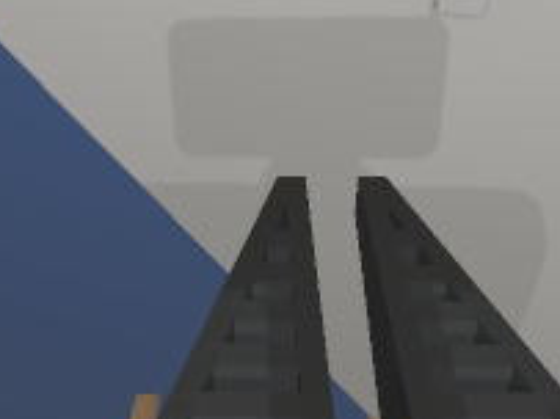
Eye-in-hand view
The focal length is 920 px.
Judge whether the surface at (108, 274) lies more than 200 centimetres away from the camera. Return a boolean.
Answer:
True
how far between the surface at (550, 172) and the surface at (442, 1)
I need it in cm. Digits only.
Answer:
14.8
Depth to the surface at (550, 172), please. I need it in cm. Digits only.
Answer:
47.8
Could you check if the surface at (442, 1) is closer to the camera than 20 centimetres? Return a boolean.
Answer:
False
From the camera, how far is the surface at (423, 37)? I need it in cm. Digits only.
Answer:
41.2
